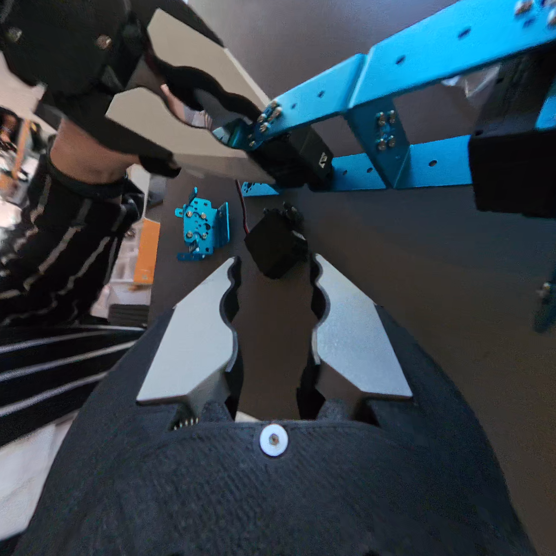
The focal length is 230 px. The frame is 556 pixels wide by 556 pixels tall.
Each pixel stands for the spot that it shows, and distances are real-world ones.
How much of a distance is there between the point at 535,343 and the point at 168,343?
0.153m

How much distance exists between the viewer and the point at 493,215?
118 millimetres

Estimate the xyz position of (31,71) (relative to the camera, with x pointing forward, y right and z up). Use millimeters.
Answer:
(125, -132, 111)

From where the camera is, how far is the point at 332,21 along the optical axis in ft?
0.650

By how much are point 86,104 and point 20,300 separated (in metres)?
0.282

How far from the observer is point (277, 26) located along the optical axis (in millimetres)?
242

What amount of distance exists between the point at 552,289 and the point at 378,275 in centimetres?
7.2

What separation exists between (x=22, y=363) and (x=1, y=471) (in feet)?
0.329

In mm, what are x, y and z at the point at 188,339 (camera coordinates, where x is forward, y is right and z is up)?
(79, -30, -21)

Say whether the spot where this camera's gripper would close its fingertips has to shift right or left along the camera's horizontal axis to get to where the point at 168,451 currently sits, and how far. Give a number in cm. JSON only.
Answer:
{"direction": "left", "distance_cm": 2.1}

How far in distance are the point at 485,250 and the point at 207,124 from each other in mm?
322

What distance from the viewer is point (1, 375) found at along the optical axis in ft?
0.761

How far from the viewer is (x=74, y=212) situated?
240 millimetres

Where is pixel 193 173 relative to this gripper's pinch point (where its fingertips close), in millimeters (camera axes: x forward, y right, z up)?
(37, -67, 72)

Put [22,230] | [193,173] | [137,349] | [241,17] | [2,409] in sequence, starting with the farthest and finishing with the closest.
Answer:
[241,17], [22,230], [2,409], [193,173], [137,349]

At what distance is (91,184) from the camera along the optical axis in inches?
8.78

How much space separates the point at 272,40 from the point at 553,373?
345 mm

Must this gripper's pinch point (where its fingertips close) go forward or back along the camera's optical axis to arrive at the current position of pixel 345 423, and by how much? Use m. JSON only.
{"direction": "back", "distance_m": 0.100}

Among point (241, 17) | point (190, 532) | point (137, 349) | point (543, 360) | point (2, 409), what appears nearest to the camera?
point (190, 532)

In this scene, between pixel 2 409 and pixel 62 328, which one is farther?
pixel 62 328

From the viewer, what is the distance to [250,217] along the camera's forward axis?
0.743 ft

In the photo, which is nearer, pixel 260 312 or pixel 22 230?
pixel 260 312

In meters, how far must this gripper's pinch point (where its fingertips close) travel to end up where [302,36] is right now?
0.223

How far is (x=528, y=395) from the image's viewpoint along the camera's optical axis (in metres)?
0.103

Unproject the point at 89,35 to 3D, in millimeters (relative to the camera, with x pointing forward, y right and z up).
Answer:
(126, -102, 131)

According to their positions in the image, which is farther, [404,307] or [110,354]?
[110,354]

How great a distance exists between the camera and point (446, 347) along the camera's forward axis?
0.401ft
